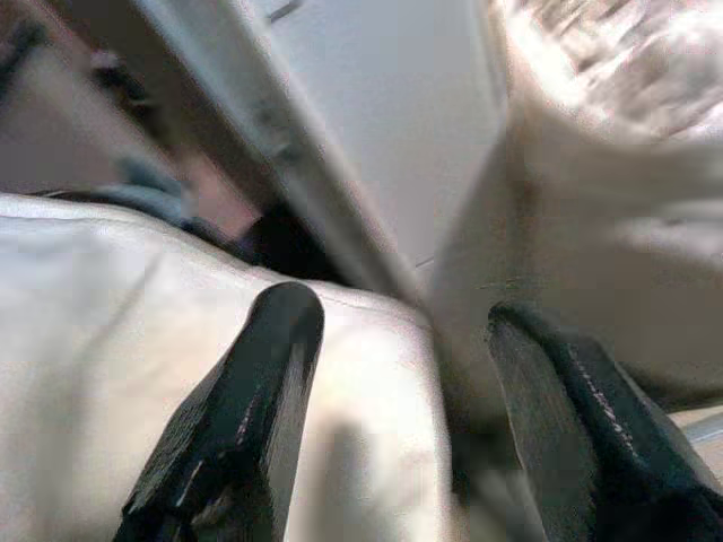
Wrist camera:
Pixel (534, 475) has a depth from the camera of 80 mm.
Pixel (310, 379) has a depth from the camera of 97 mm.
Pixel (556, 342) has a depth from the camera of 76 mm.
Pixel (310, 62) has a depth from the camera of 288 mm.
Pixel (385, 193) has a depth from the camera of 384 mm.
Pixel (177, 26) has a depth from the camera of 259 mm.
